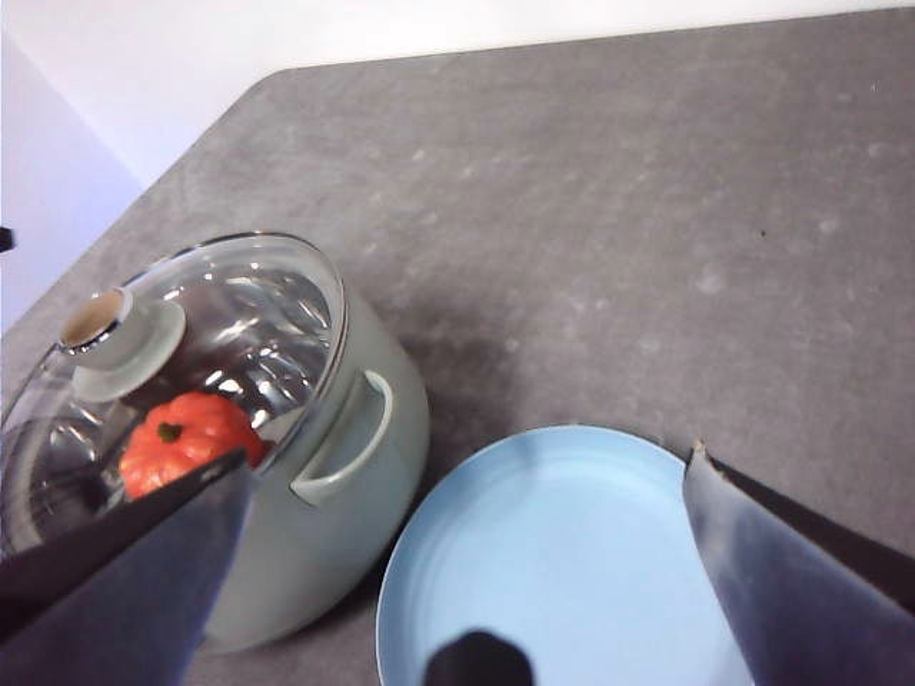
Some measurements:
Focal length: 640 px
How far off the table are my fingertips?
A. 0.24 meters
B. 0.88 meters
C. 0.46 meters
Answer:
A
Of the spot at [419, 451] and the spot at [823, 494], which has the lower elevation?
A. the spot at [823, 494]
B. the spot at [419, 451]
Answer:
A
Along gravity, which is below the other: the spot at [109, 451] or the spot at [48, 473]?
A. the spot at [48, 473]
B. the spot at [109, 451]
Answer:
B
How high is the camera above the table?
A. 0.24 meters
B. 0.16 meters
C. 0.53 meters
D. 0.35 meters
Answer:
D
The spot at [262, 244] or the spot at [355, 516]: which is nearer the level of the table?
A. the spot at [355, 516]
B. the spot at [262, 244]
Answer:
A
